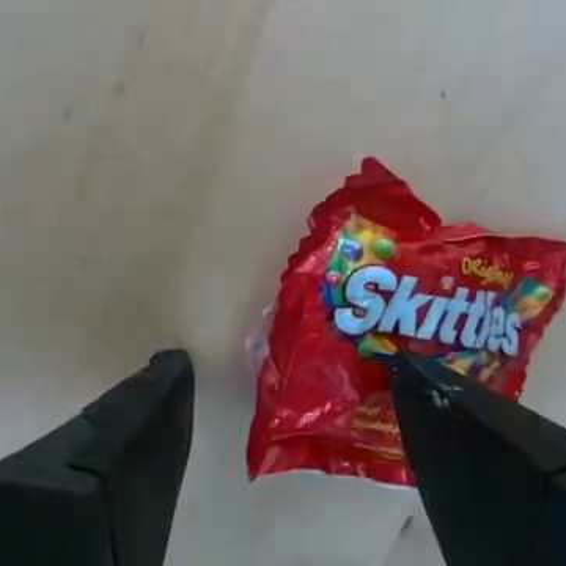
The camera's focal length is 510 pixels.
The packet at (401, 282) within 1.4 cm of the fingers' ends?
no
